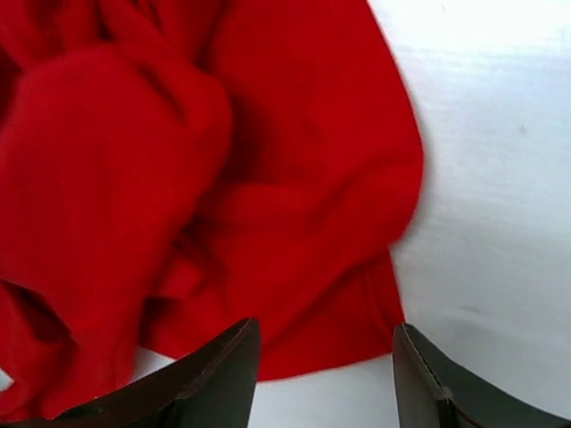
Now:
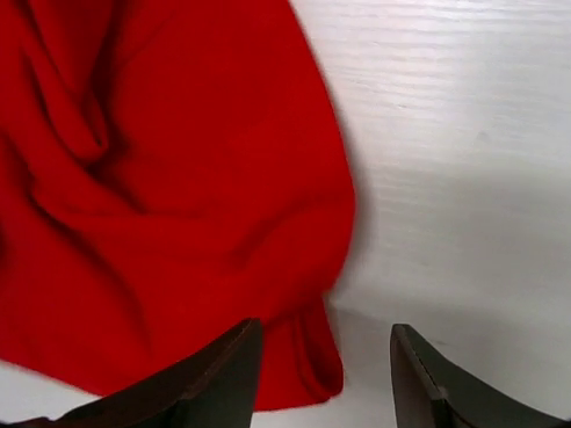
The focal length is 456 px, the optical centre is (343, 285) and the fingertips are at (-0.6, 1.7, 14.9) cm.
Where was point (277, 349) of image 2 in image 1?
[346, 304]
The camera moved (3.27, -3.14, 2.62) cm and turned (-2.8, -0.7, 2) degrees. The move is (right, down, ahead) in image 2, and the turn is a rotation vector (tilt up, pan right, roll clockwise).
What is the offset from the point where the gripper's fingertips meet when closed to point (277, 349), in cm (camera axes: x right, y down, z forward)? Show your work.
In image 1: (346, 304)
Lens distortion: small
With the camera's turn undone = (346, 304) rotated by (2.8, 0.7, -2) degrees = (352, 281)
Shift in x = 352 - 277 = 75 px
Pixels from centre = 352 - 343 = 9 px
Depth = (focal length * move right - pixels from centre * move ahead) / shift = (456 * 3.27 - 9 * 2.62) / 75 = (1491.12 - 23.58) / 75 = 1467.54 / 75 = 19.6 cm
Right of the camera = (x - centre x) * depth / focal length = (277 - 343) * 19.6 / 456 = -2.8 cm
Down from the camera = (y - centre y) * depth / focal length = (349 - 285) * 19.6 / 456 = 2.8 cm
Offset = (right, down, depth) - fingertips = (-2.8, 2.8, 19.6) - (-0.6, 1.7, 14.9) = (-2.2, 1.1, 4.7) cm
Between the fingers? no
